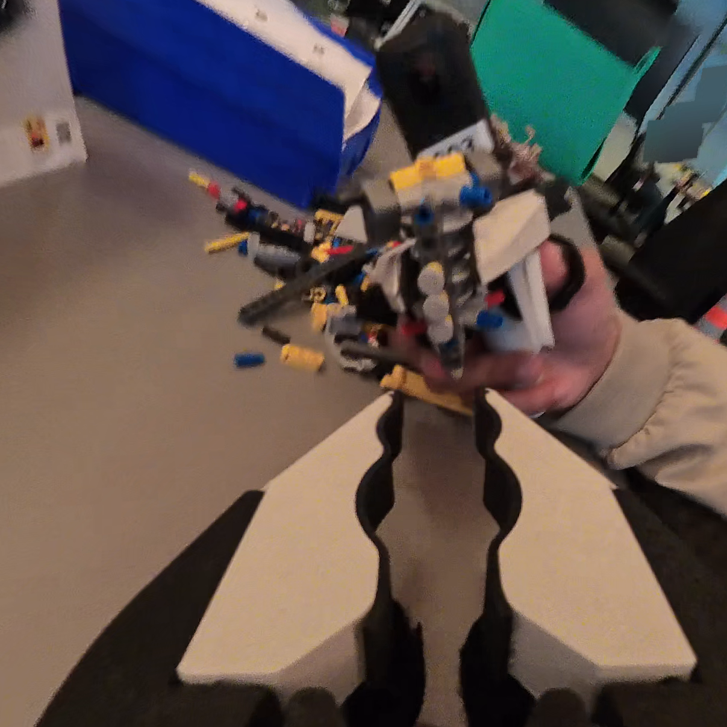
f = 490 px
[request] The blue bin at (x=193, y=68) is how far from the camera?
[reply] About 0.422 m.
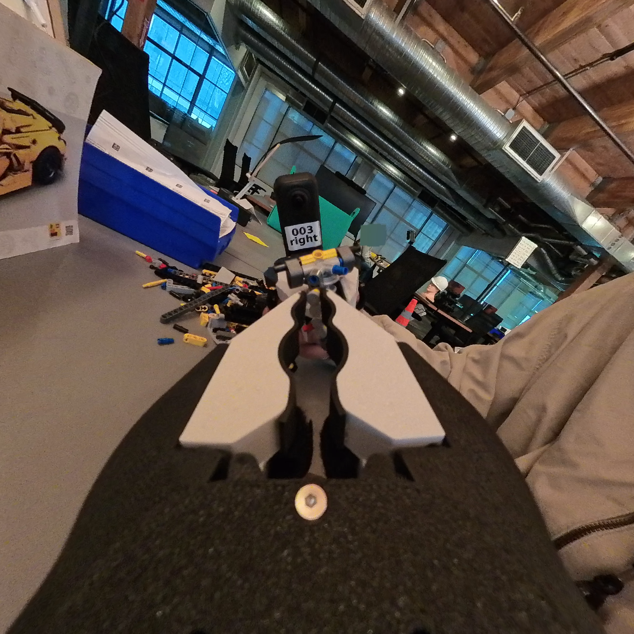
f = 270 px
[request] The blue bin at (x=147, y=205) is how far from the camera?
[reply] About 0.402 m.
